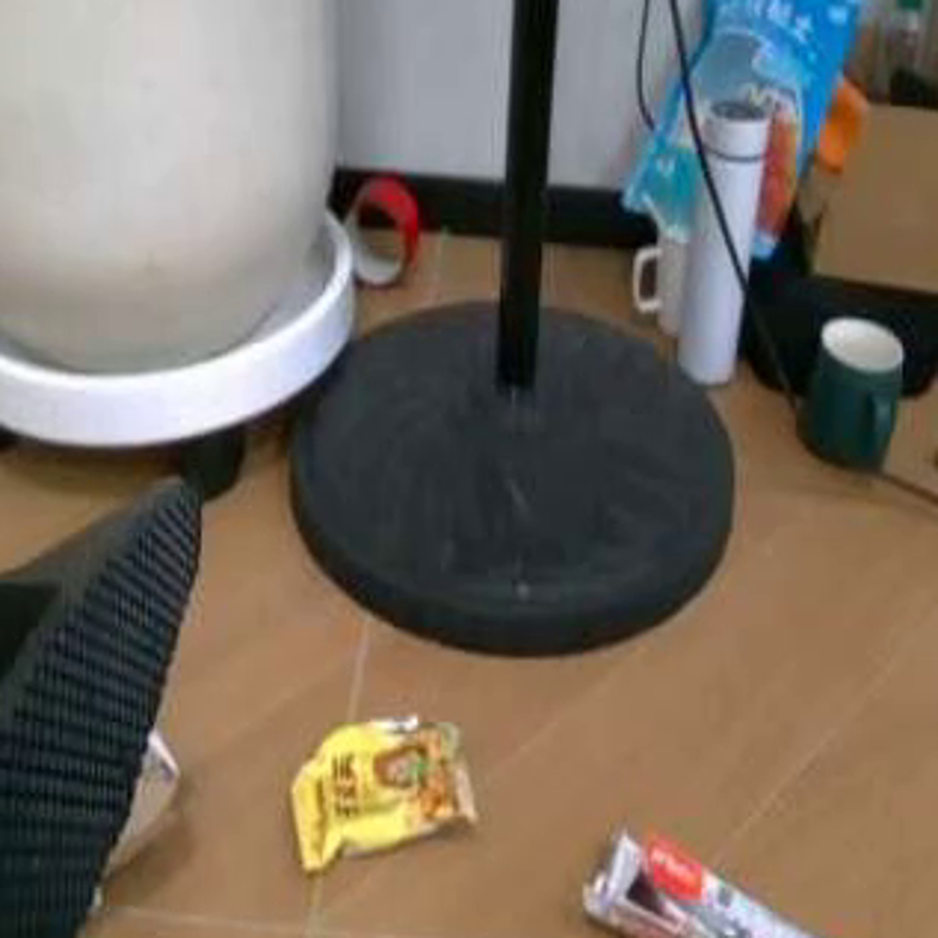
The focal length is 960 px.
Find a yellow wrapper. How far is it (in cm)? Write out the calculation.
Pixel: (383, 782)
Edges: (295, 810), (461, 757)
Apparent size = sqrt((461 - 295)^2 + (810 - 757)^2) = 174 px
Actual size: about 12.0 cm
Distance from the camera = focal length * actual size / apparent size = 960 * 12.0 / 174 = 66.2 cm
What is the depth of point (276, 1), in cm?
76.6
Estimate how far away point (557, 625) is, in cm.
77.4
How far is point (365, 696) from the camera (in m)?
0.750
